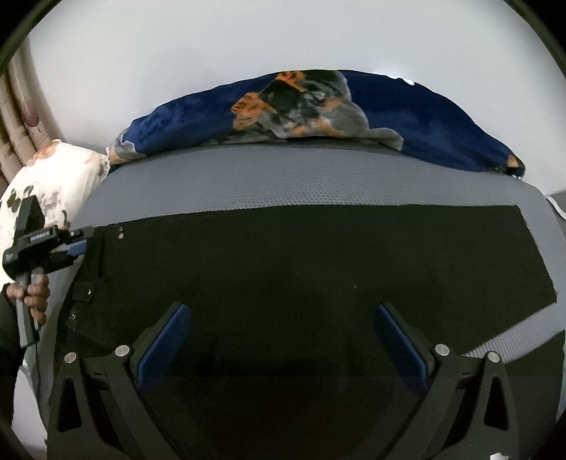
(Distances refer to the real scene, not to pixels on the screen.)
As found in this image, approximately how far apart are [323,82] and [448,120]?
0.734 ft

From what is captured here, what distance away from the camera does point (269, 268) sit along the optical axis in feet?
0.682

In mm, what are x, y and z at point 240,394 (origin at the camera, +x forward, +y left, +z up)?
(140, 33, -122)

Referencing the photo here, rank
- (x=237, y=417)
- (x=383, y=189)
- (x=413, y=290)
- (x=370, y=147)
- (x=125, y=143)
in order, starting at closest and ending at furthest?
(x=237, y=417) → (x=413, y=290) → (x=383, y=189) → (x=370, y=147) → (x=125, y=143)

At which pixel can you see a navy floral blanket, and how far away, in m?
[406, 116], 0.257 m

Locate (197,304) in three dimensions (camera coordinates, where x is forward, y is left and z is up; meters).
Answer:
(0.190, 0.080, -0.060)

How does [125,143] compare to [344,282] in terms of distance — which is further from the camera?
[125,143]

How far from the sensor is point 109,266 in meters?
0.225

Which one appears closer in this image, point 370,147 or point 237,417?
point 237,417

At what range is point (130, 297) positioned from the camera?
196mm

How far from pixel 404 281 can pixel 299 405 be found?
0.481ft

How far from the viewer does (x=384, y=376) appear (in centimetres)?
13.8

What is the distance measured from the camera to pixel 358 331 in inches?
6.48

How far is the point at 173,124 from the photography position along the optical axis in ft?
1.094

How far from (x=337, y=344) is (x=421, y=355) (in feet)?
0.349

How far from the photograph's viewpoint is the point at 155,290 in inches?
7.87

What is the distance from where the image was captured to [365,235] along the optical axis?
8.61 inches

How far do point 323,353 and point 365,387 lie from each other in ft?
0.154
